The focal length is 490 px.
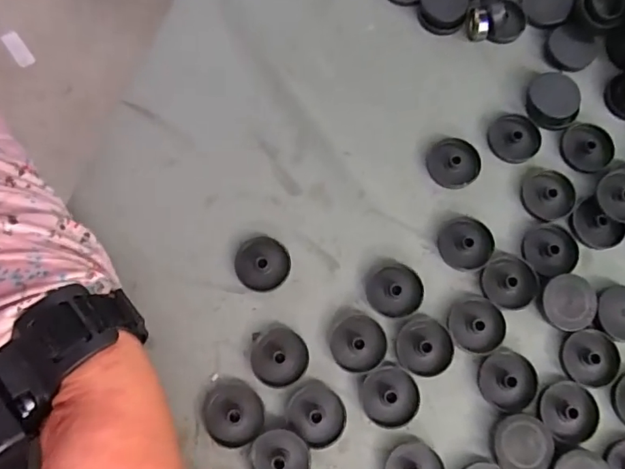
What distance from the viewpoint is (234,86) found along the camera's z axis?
0.326m

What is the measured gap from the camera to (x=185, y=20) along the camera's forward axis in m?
0.330

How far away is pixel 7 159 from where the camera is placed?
0.266m

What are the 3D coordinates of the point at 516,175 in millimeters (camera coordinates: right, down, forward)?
(131, -38, 312)

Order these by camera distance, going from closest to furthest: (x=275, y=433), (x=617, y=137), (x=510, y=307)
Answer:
1. (x=275, y=433)
2. (x=510, y=307)
3. (x=617, y=137)

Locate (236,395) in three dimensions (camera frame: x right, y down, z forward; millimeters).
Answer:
(-43, 91, 277)

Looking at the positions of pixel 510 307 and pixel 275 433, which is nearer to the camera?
pixel 275 433

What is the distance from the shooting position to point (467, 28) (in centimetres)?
33.4

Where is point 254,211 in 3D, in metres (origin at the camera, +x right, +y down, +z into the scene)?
(-0.037, -0.014, 0.307)

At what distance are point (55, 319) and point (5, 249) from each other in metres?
0.045

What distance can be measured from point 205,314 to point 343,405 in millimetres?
96

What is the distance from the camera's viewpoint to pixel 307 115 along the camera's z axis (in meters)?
0.326

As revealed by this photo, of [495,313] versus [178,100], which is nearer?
[495,313]

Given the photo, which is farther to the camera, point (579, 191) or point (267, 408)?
point (579, 191)

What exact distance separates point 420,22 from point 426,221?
14.5 centimetres

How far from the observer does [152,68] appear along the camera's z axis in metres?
0.321

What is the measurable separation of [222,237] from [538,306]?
0.195 meters

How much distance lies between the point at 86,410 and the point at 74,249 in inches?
3.32

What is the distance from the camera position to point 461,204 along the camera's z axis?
0.308 meters

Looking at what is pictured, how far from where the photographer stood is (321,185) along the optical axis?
0.311 metres

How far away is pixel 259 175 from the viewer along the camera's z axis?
0.314 meters

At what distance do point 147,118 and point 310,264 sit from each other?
0.472 feet

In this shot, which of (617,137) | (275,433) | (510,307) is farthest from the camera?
(617,137)
